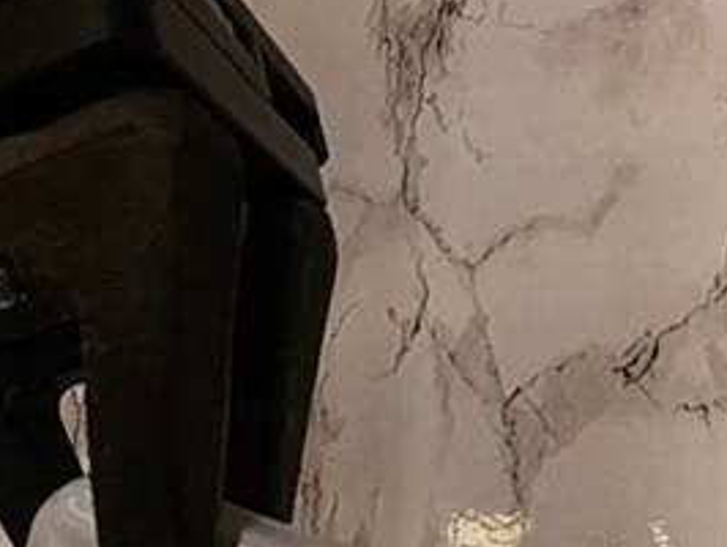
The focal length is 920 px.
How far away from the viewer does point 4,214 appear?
85 millimetres

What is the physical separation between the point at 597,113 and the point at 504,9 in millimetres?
54

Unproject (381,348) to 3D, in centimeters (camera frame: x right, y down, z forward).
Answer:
(0.5, 2.2, 26.9)

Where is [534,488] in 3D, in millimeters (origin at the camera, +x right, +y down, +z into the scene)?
(43, 55, 228)

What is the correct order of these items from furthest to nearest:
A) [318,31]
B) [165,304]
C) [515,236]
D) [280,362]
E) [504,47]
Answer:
[318,31] > [504,47] > [515,236] > [280,362] > [165,304]

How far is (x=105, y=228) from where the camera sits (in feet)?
0.276

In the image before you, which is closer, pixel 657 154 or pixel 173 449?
pixel 173 449

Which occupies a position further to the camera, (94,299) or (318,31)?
(318,31)

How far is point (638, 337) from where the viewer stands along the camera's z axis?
0.222m

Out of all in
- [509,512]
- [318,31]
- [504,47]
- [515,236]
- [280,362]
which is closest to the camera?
[280,362]

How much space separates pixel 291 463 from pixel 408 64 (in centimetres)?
19.8

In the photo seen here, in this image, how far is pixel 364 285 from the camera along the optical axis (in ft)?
0.918

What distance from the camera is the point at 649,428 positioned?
8.42 inches

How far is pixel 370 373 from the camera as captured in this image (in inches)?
10.60

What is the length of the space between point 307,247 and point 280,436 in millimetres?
26

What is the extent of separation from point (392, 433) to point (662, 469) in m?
0.080

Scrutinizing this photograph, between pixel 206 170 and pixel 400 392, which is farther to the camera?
pixel 400 392

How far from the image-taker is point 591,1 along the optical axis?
262 mm

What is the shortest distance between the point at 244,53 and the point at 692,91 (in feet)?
0.526

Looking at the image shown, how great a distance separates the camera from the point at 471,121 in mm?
274

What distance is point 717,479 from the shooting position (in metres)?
0.200

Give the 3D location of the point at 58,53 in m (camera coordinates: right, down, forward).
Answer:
(-0.028, -0.020, 0.080)

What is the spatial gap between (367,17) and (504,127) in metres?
0.079
